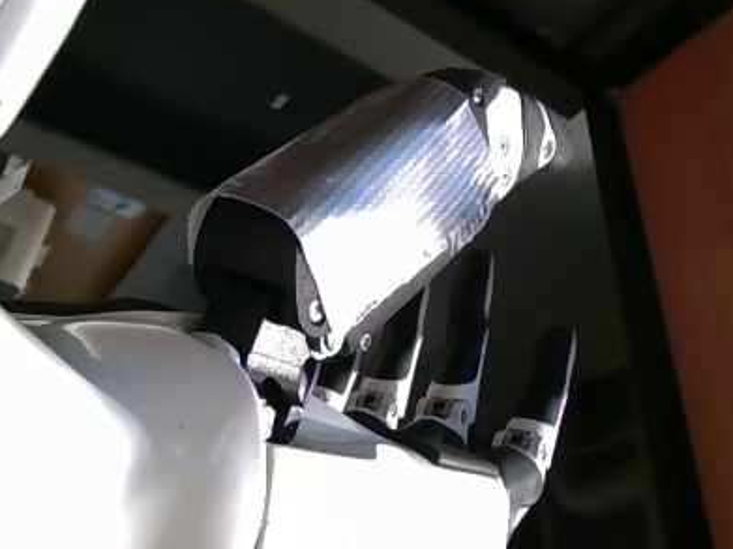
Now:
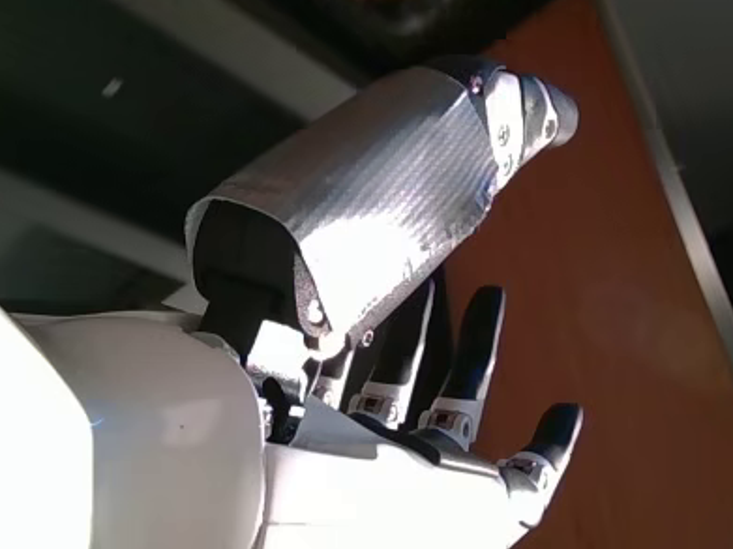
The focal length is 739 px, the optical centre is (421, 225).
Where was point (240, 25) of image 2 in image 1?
[400, 35]
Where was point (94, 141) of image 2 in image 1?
[262, 153]
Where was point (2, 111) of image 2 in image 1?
[181, 128]
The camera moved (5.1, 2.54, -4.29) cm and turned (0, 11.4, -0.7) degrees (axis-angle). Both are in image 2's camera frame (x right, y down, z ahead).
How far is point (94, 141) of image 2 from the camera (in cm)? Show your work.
Match in image 1: (262, 153)
Lens distortion: small
With the camera's turn undone = (262, 153) rotated by (0, -11.4, 0.7) degrees = (100, 145)
Shift in x = 100 - 94 = 6 px, too small to triangulate
Depth ≈ 282.3 cm
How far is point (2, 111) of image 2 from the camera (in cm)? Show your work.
Match in image 1: (181, 128)
Lens distortion: small
With the camera's turn undone = (181, 128) rotated by (0, -11.4, 0.7) degrees = (6, 115)
Shift in x = 6 - 2 = 4 px, too small to triangulate
Depth ≈ 264.6 cm
